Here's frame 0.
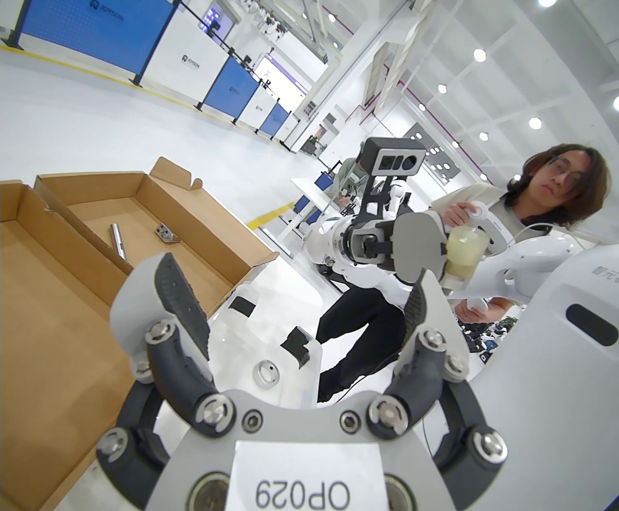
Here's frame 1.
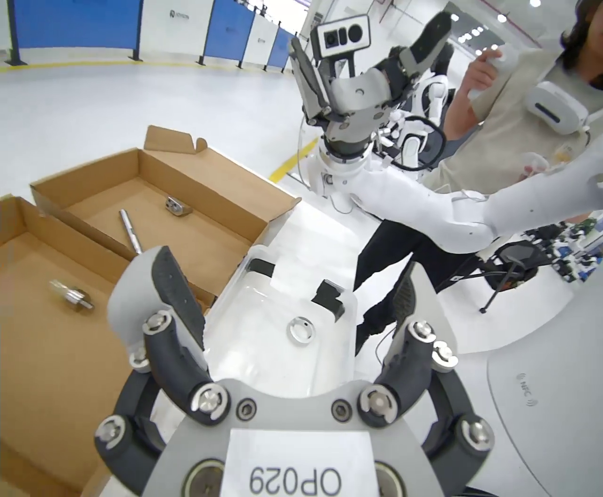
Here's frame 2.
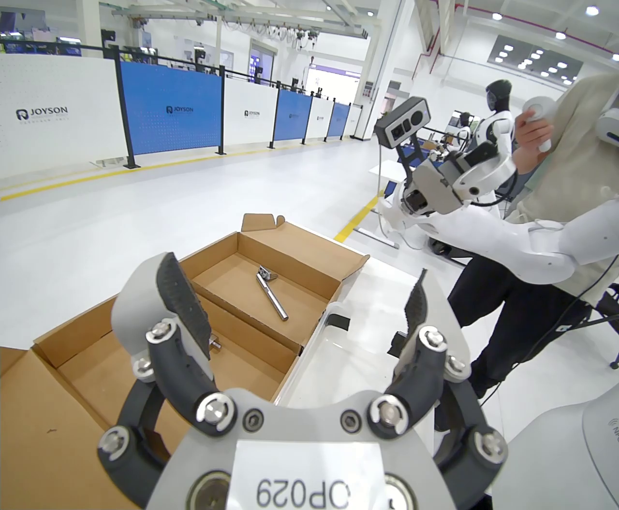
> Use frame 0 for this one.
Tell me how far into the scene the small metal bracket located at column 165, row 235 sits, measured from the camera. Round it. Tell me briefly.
47 centimeters.
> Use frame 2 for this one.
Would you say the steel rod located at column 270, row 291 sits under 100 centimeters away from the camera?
Yes.
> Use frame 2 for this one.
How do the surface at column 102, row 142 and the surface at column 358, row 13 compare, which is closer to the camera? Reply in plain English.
The surface at column 102, row 142, by the look of it.
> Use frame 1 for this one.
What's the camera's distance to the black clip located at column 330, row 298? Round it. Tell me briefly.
Depth: 39 centimeters.
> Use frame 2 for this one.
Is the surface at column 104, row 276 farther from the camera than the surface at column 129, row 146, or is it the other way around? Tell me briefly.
Looks like the surface at column 129, row 146.
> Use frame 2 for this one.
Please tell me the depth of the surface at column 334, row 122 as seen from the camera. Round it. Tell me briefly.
511 centimeters or so.
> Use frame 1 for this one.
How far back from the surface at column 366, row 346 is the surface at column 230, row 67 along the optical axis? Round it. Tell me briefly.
Estimated 260 centimeters.
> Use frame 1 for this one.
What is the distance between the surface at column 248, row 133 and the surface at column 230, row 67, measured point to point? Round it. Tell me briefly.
Straight line: 267 centimeters.
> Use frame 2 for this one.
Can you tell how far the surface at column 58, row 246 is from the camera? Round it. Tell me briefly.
Estimated at 142 centimeters.
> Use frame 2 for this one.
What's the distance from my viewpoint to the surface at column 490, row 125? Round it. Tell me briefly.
Approximately 165 centimeters.
